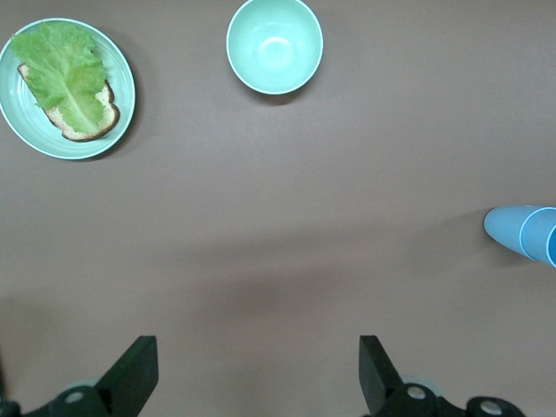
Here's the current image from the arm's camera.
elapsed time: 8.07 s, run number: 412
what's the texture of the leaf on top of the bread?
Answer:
ruffled and wrinkly
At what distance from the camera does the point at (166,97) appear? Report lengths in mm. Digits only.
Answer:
537
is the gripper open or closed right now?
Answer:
it's open, with its two black fingers spread wide apart.
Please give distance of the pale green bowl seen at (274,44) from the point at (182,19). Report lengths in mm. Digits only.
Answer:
144
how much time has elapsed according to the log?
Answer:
8.07 s
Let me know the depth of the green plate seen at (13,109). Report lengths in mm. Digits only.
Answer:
518
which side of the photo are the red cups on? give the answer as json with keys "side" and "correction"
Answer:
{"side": "right", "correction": "the cups are blue, not red"}
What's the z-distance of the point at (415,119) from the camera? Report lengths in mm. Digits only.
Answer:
551
